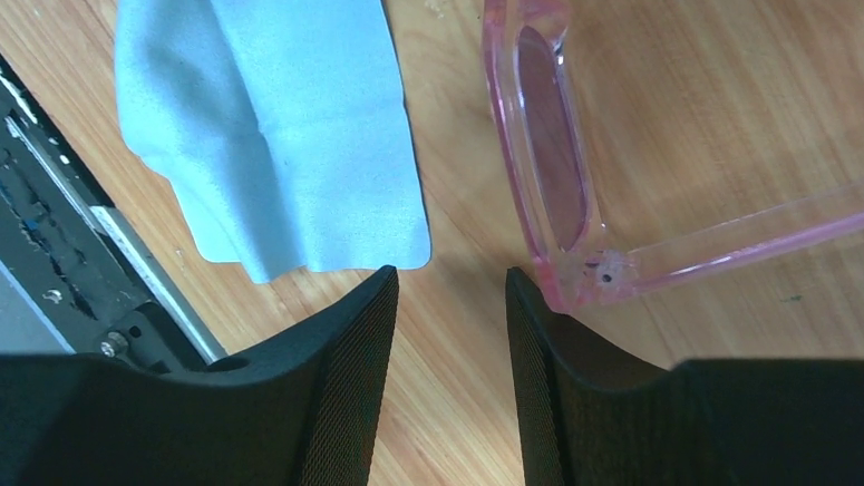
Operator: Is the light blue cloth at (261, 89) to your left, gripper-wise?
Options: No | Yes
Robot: Yes
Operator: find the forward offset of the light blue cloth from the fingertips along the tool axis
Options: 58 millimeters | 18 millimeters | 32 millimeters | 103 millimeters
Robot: 58 millimeters
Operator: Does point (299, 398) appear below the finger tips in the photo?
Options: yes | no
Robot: yes
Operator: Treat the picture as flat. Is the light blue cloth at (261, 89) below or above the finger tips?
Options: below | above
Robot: above
